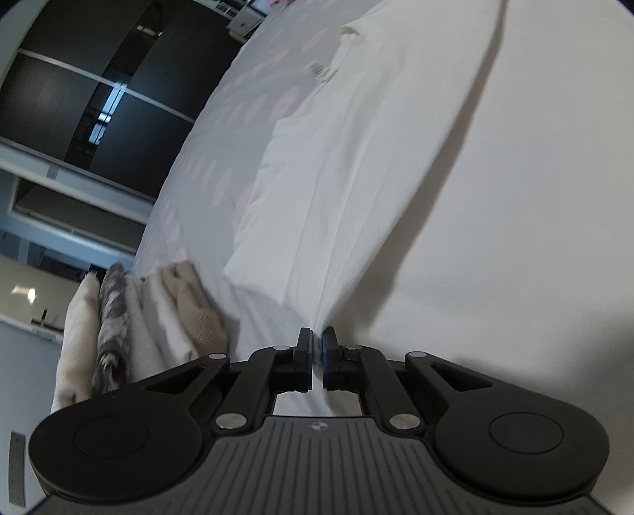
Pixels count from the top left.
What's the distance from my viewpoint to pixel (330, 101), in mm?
Its depth is about 299 millimeters.
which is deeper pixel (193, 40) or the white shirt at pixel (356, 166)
I think pixel (193, 40).
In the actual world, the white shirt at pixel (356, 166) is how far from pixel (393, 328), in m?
Straight line: 0.115 meters.
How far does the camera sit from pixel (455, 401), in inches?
2.6 inches or so.
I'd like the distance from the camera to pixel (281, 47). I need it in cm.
Its depth is about 58.0 centimeters.
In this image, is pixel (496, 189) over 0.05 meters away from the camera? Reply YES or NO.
YES
